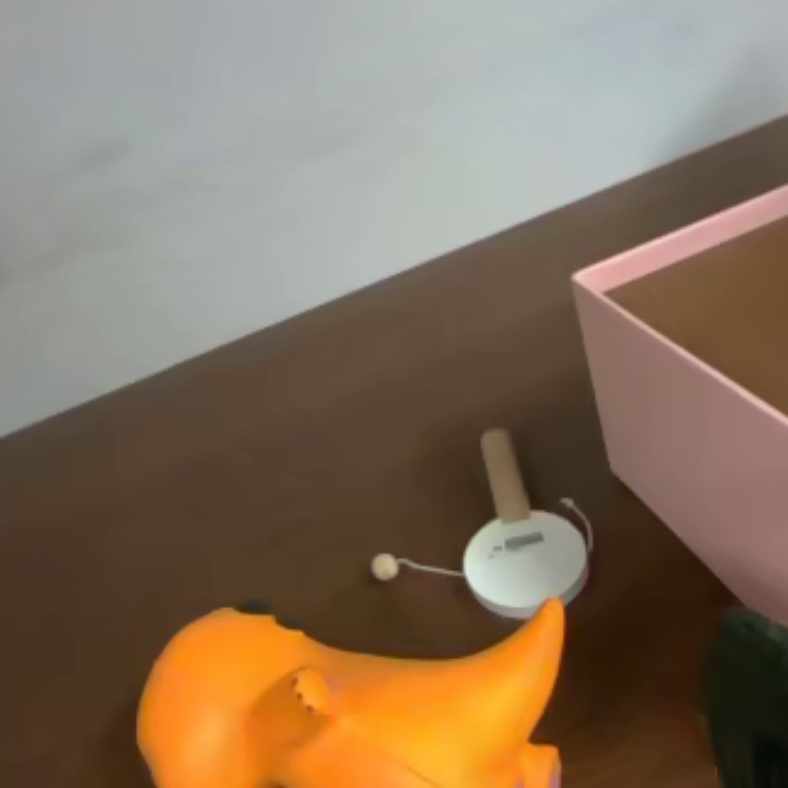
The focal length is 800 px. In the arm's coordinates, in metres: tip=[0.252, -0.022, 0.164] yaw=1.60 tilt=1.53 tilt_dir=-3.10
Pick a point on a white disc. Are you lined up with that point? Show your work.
White disc: at (528, 555)
Going straight down, the gripper lands: below the picture
Error right in the picture ≈ 0.029 m
Error up in the picture ≈ 0.181 m
Picture right, in the arm's axes = (cos(yaw), sin(yaw)) = (cos(1.60), sin(1.60)) = (-0.029, 1.000)
Picture up, in the arm's axes = (-sin(yaw), cos(yaw)) = (-1.000, -0.029)
Move = error right · picture right + error up · picture up = 0.029 · (-0.029, 1.000) + 0.181 · (-1.000, -0.029) = (-0.182, 0.024) m
Target = tip + move = (0.252, -0.022) + (-0.182, 0.024) = (0.070, 0.002) m
Length of the move = √((-0.182)² + 0.024²) = 0.184 m
Lined up (within 0.02 m)? 0.184 ≥ 0.02, so no
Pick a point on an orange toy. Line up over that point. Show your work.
Orange toy: at (276, 713)
Going straight down, the gripper lands: below the picture
Error right in the picture ≈ -0.055 m
Error up in the picture ≈ 0.092 m
Picture right, in the arm's axes = (cos(yaw), sin(yaw)) = (cos(1.60), sin(1.60)) = (-0.029, 1.000)
Picture up, in the arm's axes = (-sin(yaw), cos(yaw)) = (-1.000, -0.029)
Move = error right · picture right + error up · picture up = -0.055 · (-0.029, 1.000) + 0.092 · (-1.000, -0.029) = (-0.090, -0.058) m
Target = tip + move = (0.252, -0.022) + (-0.090, -0.058) = (0.162, -0.080) m
Length of the move = √((-0.090)² + (-0.058)²) = 0.107 m
Lined up before moving (within 0.02 m)? 0.107 ≥ 0.02, so no
